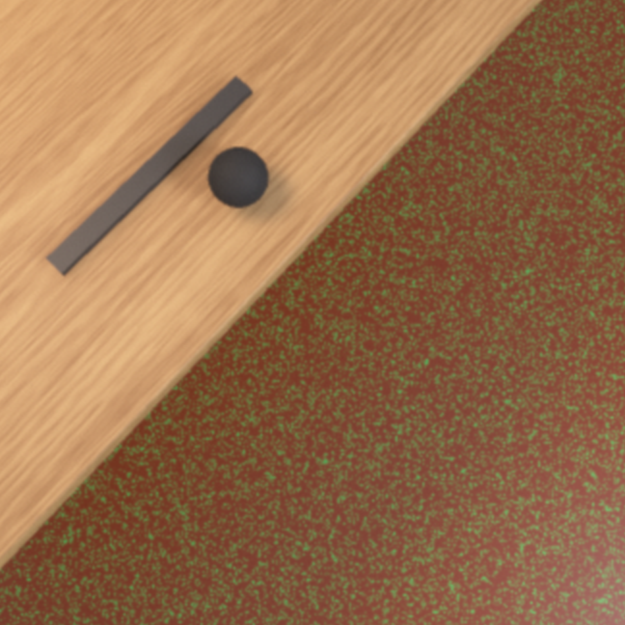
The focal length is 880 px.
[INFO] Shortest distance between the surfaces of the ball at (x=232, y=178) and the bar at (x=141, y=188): 4.1 centimeters
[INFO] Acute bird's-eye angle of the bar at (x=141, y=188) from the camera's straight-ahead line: 45 deg
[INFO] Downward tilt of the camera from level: 77 deg
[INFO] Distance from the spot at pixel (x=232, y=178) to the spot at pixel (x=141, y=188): 11.7 centimeters
